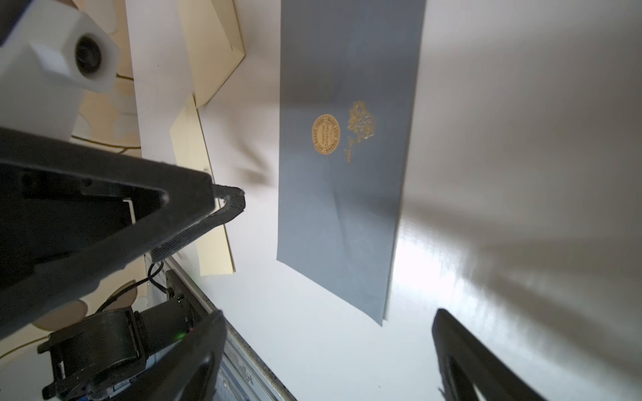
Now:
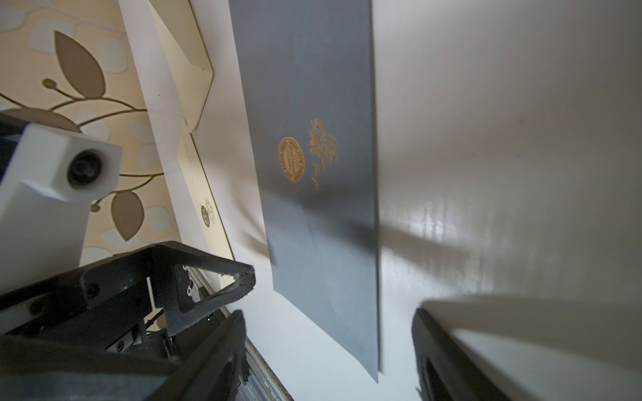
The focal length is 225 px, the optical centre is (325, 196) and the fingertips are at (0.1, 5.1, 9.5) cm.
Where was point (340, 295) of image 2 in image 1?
[353, 252]
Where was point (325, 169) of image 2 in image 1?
[360, 142]
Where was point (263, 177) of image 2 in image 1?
[290, 148]
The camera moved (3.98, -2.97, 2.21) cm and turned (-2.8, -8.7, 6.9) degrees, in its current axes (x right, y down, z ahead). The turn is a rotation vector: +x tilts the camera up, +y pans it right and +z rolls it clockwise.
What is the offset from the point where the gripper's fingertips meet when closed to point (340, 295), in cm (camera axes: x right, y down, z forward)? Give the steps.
In image 1: (353, 252)
Lens distortion: small
Without the rotation = (353, 252) rotated by (2.8, 8.7, -6.9) degrees = (394, 236)
Shift in y = 236 - 295 = -59 px
Pixels from centre = 236 - 196 = 40 px
Depth = (focal length * move down - pixels from centre * move ahead) / shift = (225 * (-2.97) - 40 * 2.21) / (-59) = (-668.25 - 88.4) / (-59) = -756.65 / (-59) = 12.8 cm
Right of the camera: about 0.8 cm
Down from the camera: about 5.2 cm
Offset = (right, down, depth) - fingertips = (0.8, 5.2, 12.8) - (0.1, 5.1, 9.5) = (0.7, 0.1, 3.3) cm
Between the fingers? no
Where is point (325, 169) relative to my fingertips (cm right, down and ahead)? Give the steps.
In image 1: (360, 142)
Lens distortion: small
Without the rotation = (360, 142) rotated by (2.8, 8.7, -6.9) degrees = (389, 122)
Shift in x = 389 - 325 = 64 px
Pixels from centre = 389 - 325 = 64 px
Depth = (focal length * move right - pixels from centre * move ahead) / shift = (225 * 3.98 - 64 * 2.21) / 64 = (895.5 - 141.44) / 64 = 754.06 / 64 = 11.8 cm
Right of the camera = (x - centre x) * depth / focal length = (325 - 325) * 11.8 / 225 = 0.0 cm
Down from the camera = (y - centre y) * depth / focal length = (169 - 196) * 11.8 / 225 = -1.4 cm
Offset = (right, down, depth) - fingertips = (0.0, -1.4, 11.8) - (0.1, 5.1, 9.5) = (-0.1, -6.5, 2.3) cm
Between the fingers? no
